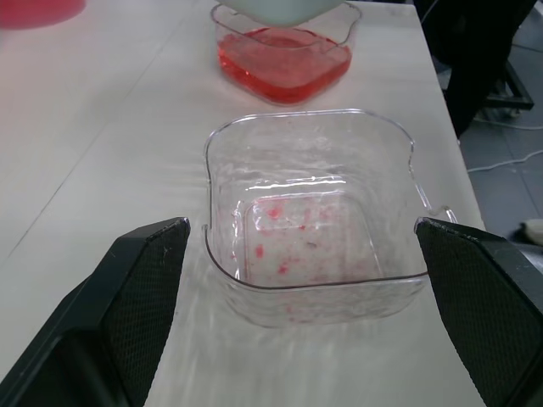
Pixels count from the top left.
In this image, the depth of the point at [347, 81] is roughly 42.8 cm.
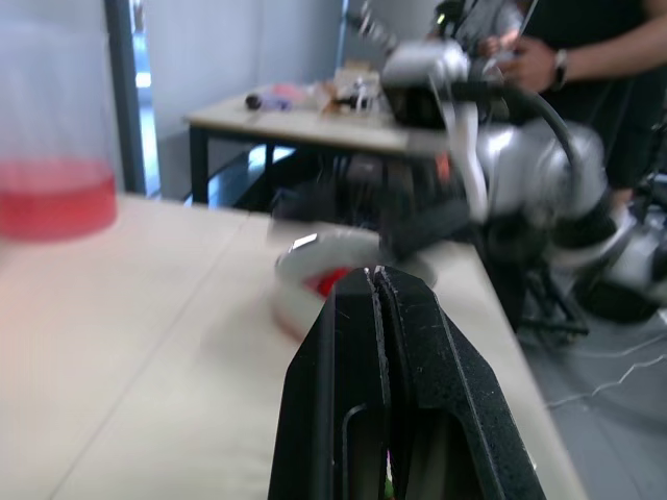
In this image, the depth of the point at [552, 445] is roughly 35.9 cm.
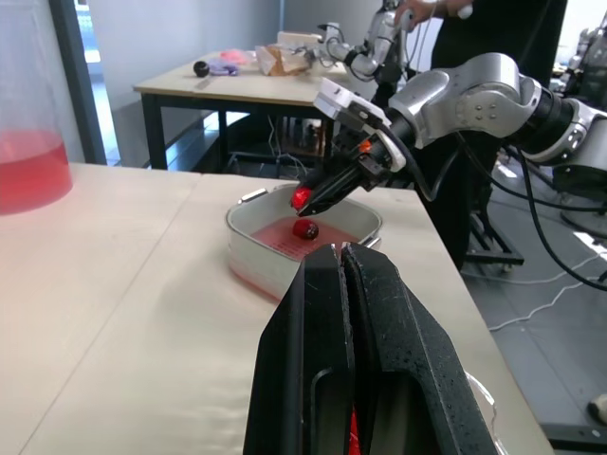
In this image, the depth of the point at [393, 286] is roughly 7.3 cm.
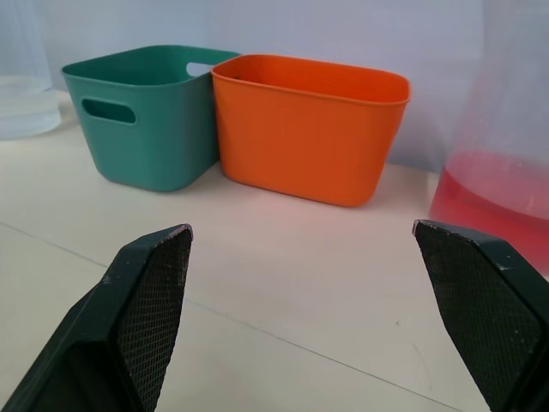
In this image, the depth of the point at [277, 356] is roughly 25.6 cm.
